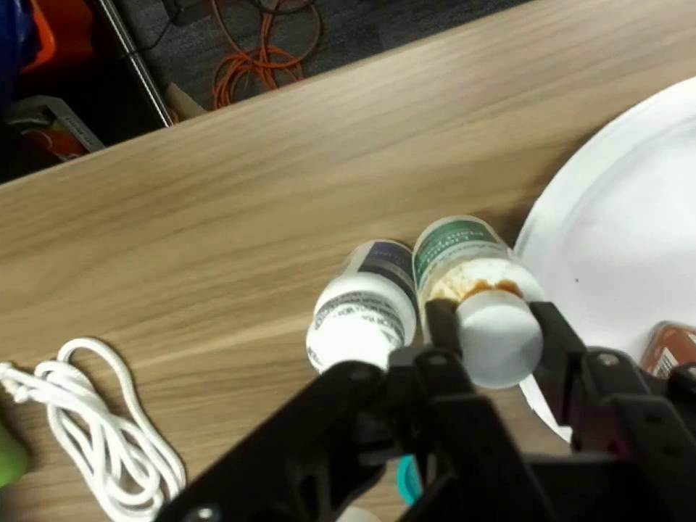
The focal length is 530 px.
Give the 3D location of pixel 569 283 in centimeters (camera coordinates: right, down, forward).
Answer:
(11.6, 1.2, 26.9)

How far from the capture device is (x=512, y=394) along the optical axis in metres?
0.30

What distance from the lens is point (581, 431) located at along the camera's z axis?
0.12m

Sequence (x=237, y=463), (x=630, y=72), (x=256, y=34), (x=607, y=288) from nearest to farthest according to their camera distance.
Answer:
(x=237, y=463)
(x=630, y=72)
(x=607, y=288)
(x=256, y=34)

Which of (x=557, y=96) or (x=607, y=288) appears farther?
(x=607, y=288)

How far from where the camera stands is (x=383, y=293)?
225mm

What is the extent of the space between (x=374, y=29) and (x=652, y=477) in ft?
4.42

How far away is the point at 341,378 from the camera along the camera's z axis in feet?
0.38

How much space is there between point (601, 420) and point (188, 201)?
25.5cm

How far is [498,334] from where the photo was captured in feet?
0.50

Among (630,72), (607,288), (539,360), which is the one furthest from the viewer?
(607,288)

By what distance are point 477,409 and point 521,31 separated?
0.667ft

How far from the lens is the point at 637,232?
0.25m

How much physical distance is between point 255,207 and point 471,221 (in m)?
0.12

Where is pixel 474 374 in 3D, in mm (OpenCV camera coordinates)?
(38, 34, 156)

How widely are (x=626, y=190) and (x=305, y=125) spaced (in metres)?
0.16

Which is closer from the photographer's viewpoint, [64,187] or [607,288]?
[607,288]

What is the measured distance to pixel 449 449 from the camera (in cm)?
8.8

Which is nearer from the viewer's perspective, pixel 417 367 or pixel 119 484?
pixel 417 367

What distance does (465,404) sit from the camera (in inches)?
3.94

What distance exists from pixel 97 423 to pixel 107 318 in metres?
0.07

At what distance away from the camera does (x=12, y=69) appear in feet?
3.69

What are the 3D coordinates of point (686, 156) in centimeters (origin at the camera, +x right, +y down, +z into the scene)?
(15.9, -4.9, 23.7)
